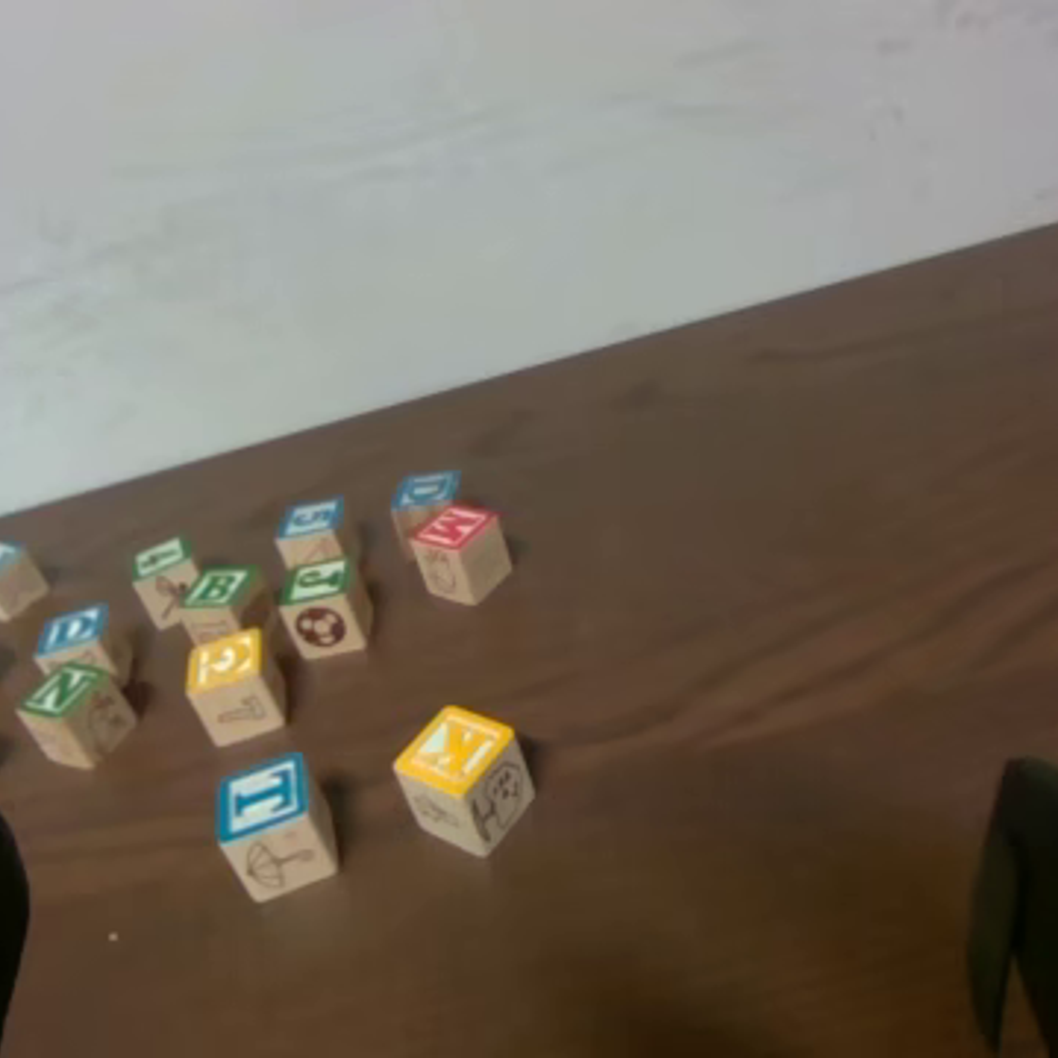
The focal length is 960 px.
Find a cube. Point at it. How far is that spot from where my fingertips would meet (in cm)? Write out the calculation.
Where the fingertips would meet: pixel (473, 874), depth ≈ 9.5 cm
Cube: pixel (462, 774), depth ≈ 29.2 cm
Forward = object depth - fingertip depth = 29.2 - 9.5 = 19.7 cm
Right of the fingertips ≈ -0.4 cm
Down from the fingertips ≈ 4.2 cm
Straight-line distance = sqrt(forward^2 + right^2 + down^2) = sqrt(19.7^2 + (-0.4)^2 + 4.2^2) = 20.1 cm
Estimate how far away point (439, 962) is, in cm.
27.6
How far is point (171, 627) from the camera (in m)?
0.47
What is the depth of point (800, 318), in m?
0.57
